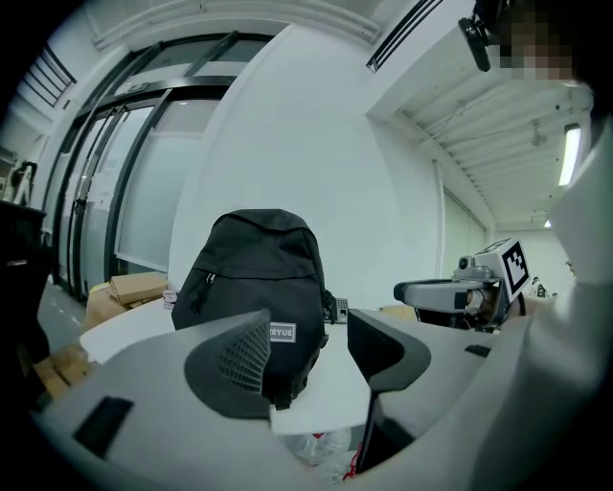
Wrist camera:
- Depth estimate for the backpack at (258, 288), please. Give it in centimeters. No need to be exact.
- around 23 centimeters
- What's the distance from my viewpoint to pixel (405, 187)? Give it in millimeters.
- around 1169 millimeters
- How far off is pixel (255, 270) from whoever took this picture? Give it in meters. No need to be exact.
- around 0.25 meters
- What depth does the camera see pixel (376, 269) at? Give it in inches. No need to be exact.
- around 41 inches
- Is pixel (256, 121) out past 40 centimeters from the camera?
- yes
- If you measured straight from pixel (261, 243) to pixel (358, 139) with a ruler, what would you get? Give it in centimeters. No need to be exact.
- around 127 centimeters
